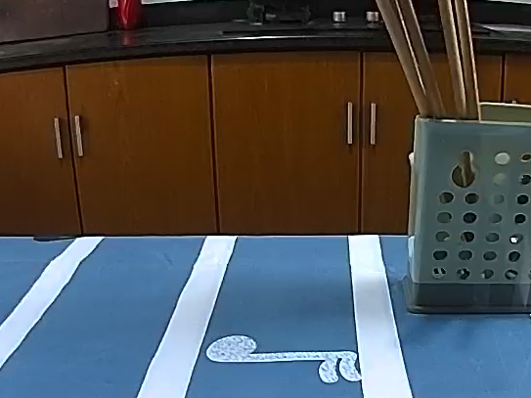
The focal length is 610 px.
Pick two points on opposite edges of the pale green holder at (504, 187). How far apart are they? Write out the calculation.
Physical size ≈ 15.4 cm
Opposite edges: (499, 311), (510, 103)
Apparent size = √((510 − 499)² + (311 − 103)²) = 208 px
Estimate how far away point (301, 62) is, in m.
1.451
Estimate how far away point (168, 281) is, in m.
0.480
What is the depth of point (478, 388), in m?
0.346
